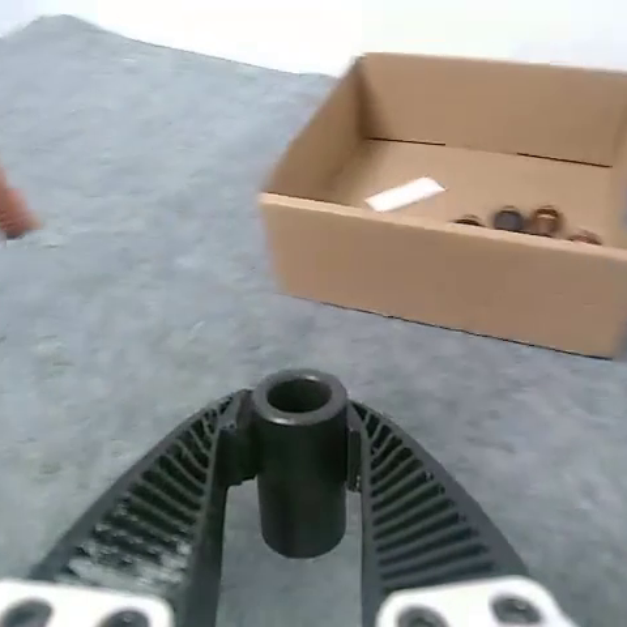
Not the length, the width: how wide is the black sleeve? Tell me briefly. 0.9 in or so.
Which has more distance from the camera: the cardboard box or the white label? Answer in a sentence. The white label lies farther out.
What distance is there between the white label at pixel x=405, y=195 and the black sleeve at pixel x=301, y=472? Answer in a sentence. They're about 12.3 in apart.
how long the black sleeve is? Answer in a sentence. I'd guess 1.7 in.
